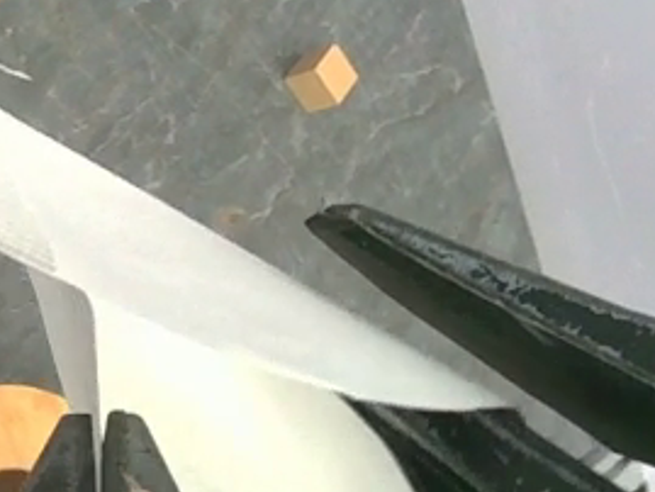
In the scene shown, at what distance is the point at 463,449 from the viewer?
127 millimetres

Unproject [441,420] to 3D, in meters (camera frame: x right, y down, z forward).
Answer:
(0.013, 0.021, 0.131)

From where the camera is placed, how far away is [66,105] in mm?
498

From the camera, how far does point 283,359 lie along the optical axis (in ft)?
0.438

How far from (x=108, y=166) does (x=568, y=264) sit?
1.242 feet

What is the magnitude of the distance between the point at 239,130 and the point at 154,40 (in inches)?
2.76

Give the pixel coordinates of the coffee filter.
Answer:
(210, 305)

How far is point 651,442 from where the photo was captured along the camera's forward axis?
0.443ft

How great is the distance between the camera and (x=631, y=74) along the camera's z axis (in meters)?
0.727

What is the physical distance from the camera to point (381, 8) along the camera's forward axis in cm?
67.4

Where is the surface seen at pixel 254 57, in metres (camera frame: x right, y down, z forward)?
(-0.043, -0.104, 0.593)

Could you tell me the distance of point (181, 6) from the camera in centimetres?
55.7

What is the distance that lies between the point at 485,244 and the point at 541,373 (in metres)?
0.594

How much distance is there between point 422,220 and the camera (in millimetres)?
683

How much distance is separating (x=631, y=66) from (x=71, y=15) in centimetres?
38.1
